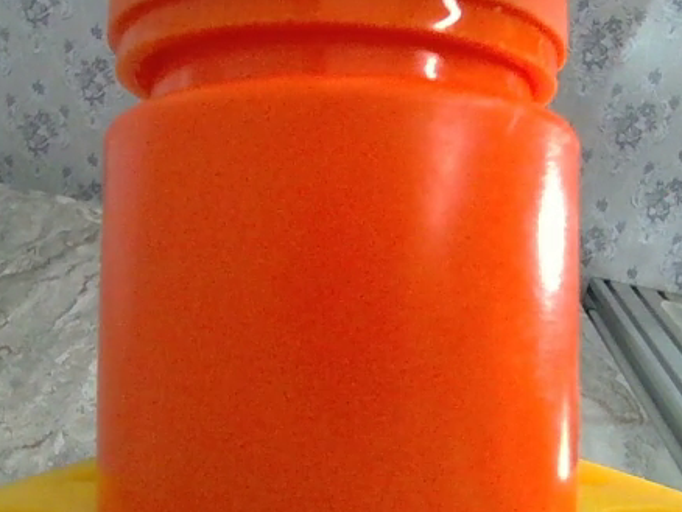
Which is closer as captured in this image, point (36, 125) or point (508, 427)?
point (508, 427)

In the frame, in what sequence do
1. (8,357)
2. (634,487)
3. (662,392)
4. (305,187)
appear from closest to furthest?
(305,187) < (634,487) < (8,357) < (662,392)

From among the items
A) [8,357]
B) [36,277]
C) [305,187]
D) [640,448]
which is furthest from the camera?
[36,277]

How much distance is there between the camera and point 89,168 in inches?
24.91

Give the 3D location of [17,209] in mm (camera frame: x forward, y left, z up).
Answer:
(529, 286, 41)

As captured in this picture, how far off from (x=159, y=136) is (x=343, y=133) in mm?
16

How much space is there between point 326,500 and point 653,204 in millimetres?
656

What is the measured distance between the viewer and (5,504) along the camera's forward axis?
0.07 m

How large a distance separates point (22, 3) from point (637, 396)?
25.43 inches

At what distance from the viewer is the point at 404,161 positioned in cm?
4.8

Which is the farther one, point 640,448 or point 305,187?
point 640,448

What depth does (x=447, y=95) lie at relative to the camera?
0.05 meters

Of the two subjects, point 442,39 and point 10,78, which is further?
point 10,78

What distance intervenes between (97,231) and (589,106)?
0.47 metres

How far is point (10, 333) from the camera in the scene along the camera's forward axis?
381mm

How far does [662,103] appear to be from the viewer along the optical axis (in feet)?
1.90

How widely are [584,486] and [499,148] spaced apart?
0.05 meters

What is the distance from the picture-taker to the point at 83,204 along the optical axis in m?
0.56

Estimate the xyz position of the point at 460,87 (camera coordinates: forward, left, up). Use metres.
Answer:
(0.052, -0.010, 0.014)

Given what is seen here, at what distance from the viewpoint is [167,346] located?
50 millimetres

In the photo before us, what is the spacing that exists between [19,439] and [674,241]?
614 mm

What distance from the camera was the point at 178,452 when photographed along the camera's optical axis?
0.05 m

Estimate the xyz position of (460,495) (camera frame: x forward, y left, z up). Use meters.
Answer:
(0.050, -0.010, -0.020)
